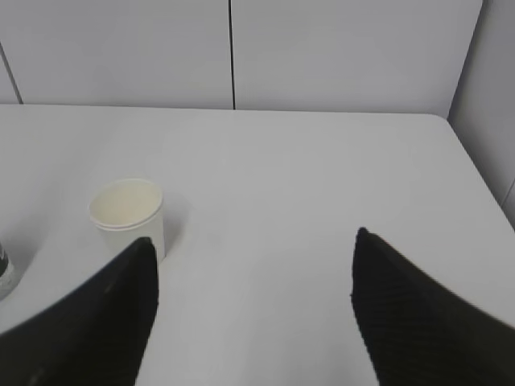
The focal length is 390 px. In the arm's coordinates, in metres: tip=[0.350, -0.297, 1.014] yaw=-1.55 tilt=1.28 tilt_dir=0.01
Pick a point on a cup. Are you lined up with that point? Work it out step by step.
Cup: pixel (128, 215)
Spot straight below the gripper: below the picture
Gap right in the picture ≈ -0.132 m
Gap up in the picture ≈ 0.233 m
Picture right, in the arm's axes = (cos(yaw), sin(yaw)) = (cos(-1.55), sin(-1.55)) = (0.021, -1.000)
Picture up, in the arm's axes = (-sin(yaw), cos(yaw)) = (1.000, 0.021)
Move = gap right · picture right + gap up · picture up = -0.132 · (0.021, -1.000) + 0.233 · (1.000, 0.021) = (0.230, 0.137) m
Target = tip + move = (0.350, -0.297) + (0.230, 0.137) = (0.580, -0.160) m
Distance to move = √(0.230² + 0.137²) = 0.268 m
Lined up (within 0.02 m)? 0.268 ≥ 0.02, so no
